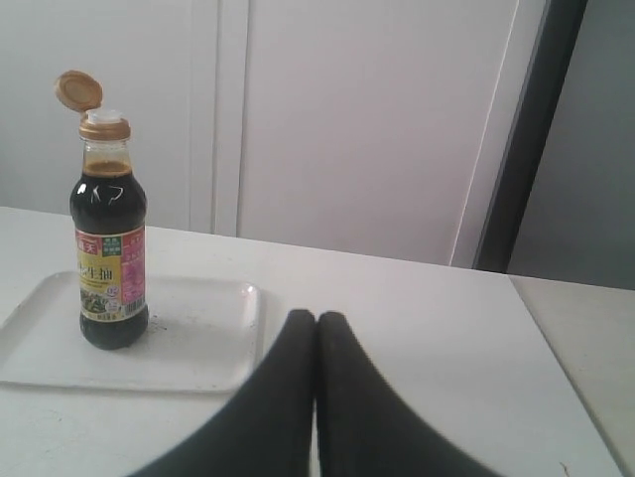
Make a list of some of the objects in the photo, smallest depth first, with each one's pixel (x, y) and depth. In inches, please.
1. soy sauce bottle: [108, 205]; 17.3 in
2. white tray: [201, 335]; 21.1 in

